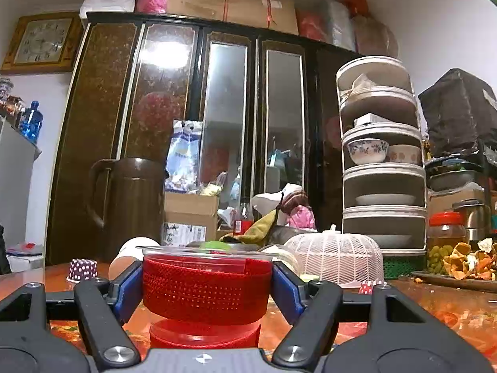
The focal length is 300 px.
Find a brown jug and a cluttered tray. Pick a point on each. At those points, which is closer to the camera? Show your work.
Brown jug: at (133, 201), depth ≈ 66.4 cm
Cluttered tray: at (431, 280), depth ≈ 44.6 cm
Comparison: 44.6 < 66.4
Closer: cluttered tray
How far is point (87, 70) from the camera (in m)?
1.326
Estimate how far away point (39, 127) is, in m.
1.760
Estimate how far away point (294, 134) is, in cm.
141.9
